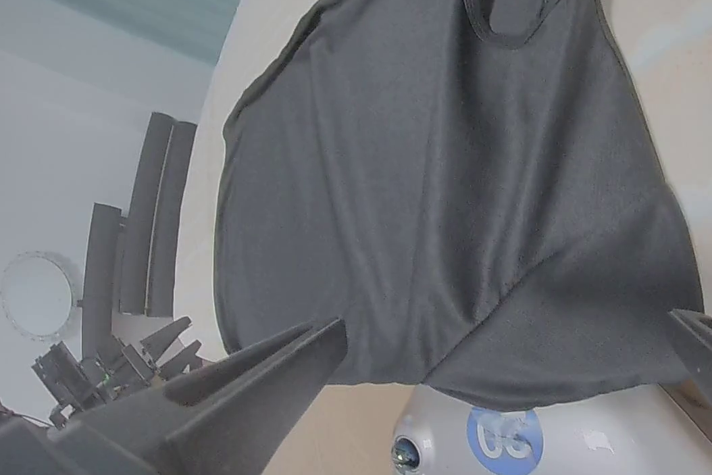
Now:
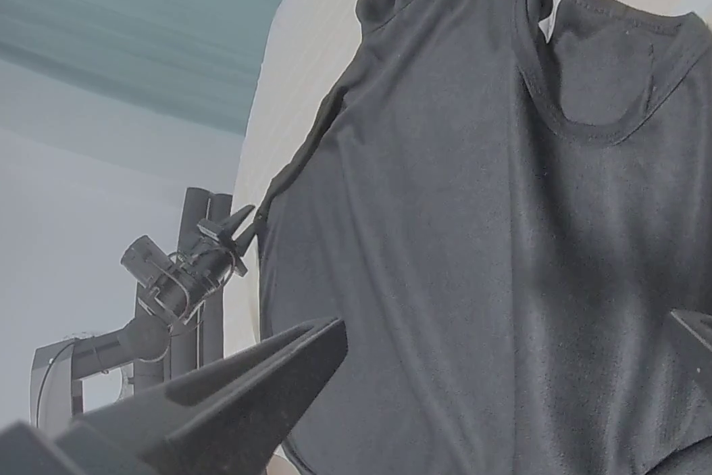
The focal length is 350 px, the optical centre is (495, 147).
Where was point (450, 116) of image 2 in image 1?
[407, 28]
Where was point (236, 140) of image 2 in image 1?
[209, 66]
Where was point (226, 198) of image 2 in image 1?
[190, 126]
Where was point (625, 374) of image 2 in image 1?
[500, 210]
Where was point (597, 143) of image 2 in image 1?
[508, 47]
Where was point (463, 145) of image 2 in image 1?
[412, 50]
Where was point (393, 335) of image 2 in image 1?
[334, 204]
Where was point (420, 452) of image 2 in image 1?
[341, 304]
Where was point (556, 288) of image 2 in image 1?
[461, 150]
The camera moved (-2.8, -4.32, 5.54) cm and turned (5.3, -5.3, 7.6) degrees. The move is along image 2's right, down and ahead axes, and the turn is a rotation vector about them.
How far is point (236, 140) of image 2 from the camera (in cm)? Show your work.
In image 1: (209, 66)
Lens distortion: too large to triangulate
Estimated depth: about 214.9 cm
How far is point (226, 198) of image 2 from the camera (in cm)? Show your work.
In image 1: (190, 126)
Lens distortion: too large to triangulate
Estimated depth: about 189.1 cm
